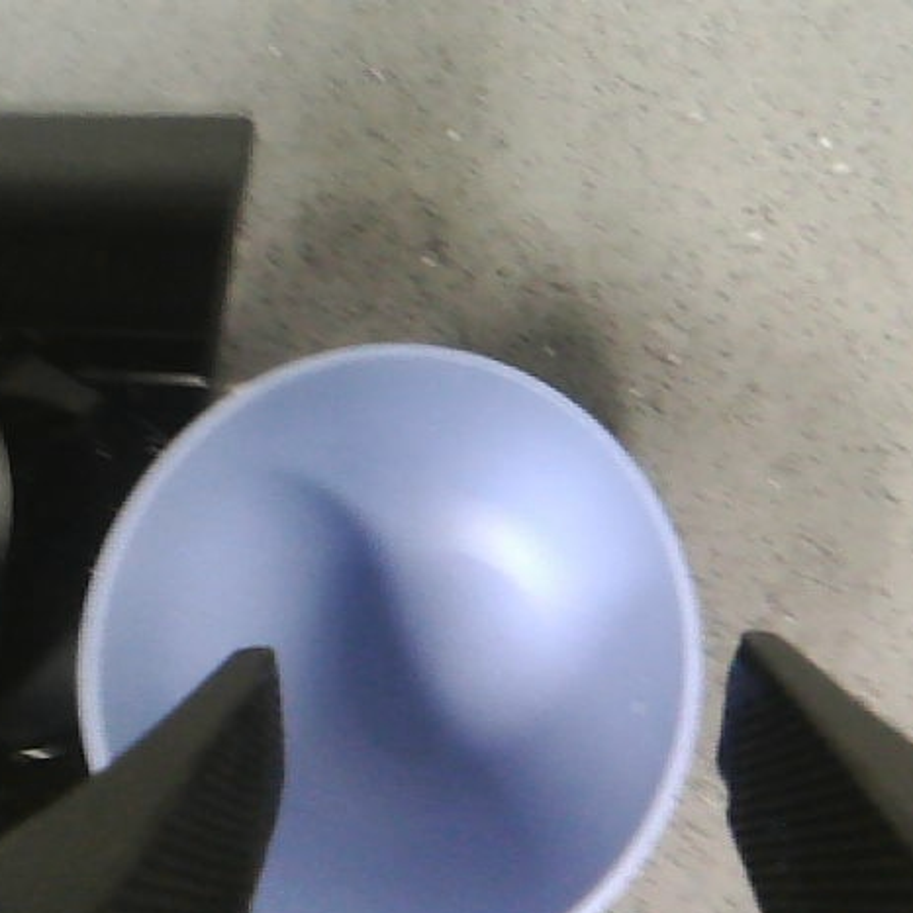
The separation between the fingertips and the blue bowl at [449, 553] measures 6.9 inches.
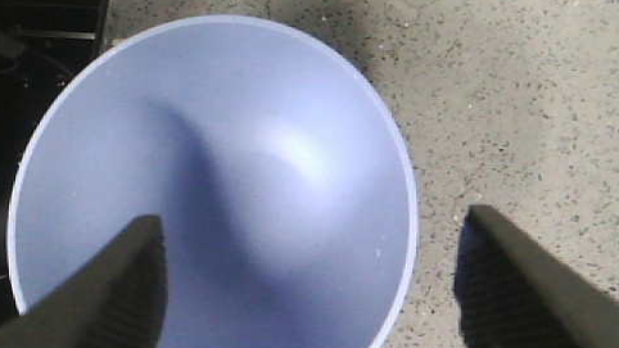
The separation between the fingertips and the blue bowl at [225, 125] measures 6.6 inches.
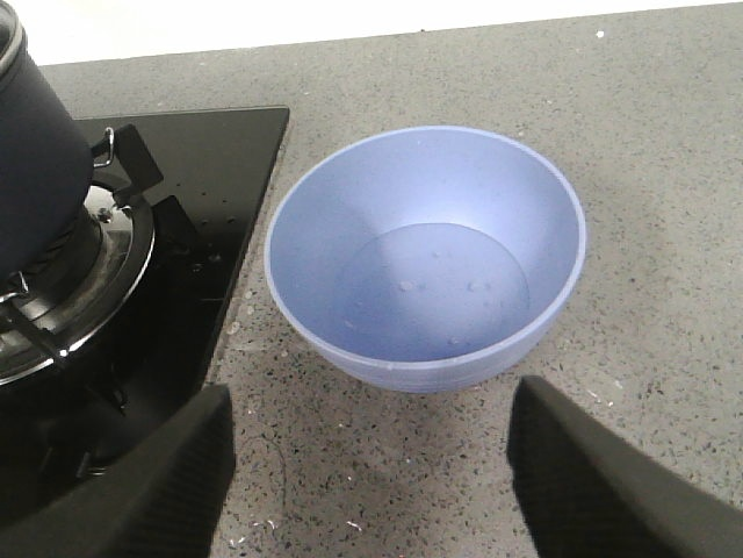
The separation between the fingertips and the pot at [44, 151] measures 10.0 inches.
